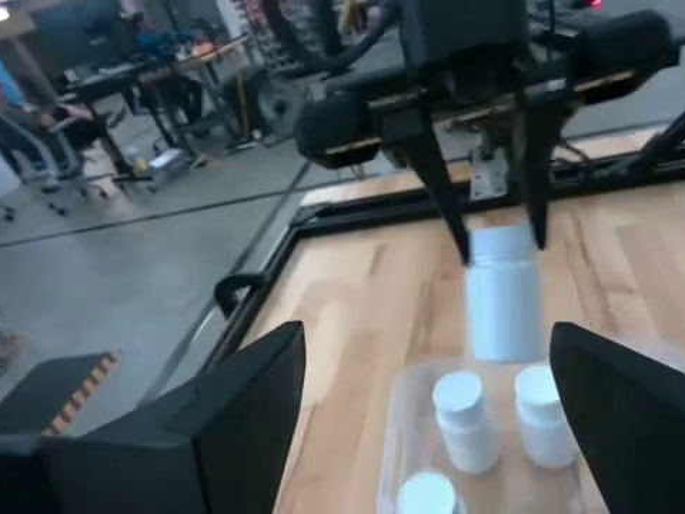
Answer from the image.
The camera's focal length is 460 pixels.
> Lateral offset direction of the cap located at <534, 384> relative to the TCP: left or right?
right
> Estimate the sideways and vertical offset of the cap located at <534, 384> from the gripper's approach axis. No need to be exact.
4 inches to the right, 5 inches down
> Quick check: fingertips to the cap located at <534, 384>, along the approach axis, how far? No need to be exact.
7 inches
